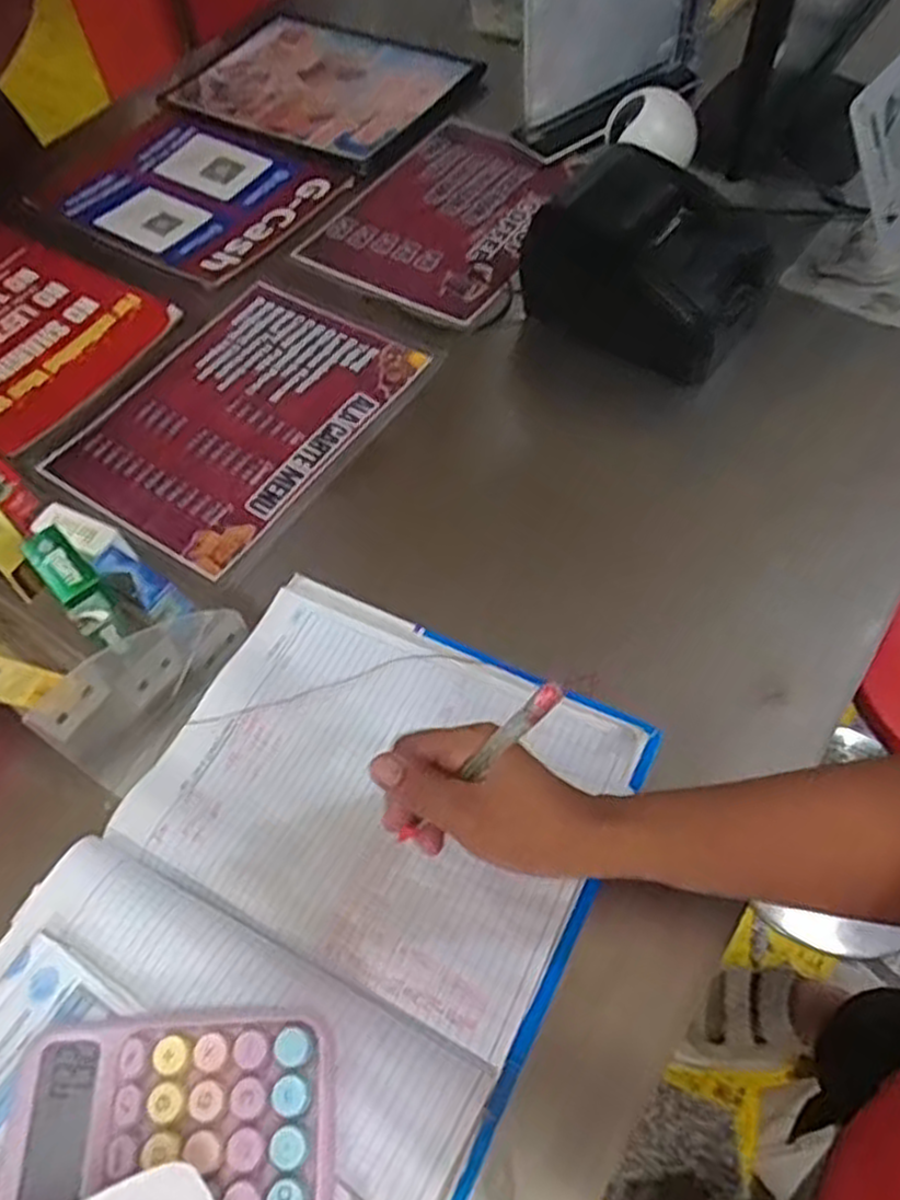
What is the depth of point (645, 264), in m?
0.64
